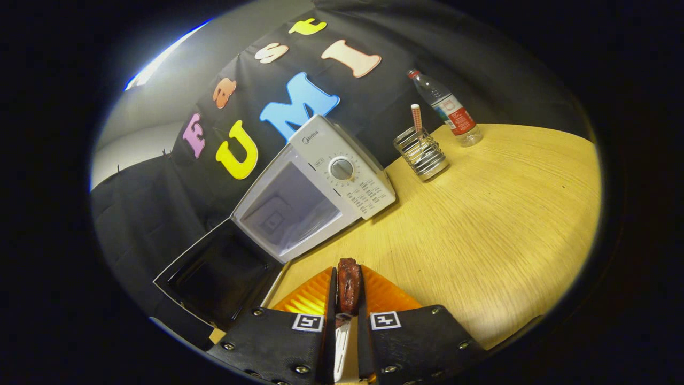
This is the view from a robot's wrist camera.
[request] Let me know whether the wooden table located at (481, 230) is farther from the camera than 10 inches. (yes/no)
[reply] no
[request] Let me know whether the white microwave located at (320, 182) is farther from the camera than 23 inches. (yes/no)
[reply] no
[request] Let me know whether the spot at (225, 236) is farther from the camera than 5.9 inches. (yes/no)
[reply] yes
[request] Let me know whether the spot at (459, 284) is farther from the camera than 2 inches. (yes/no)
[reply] yes
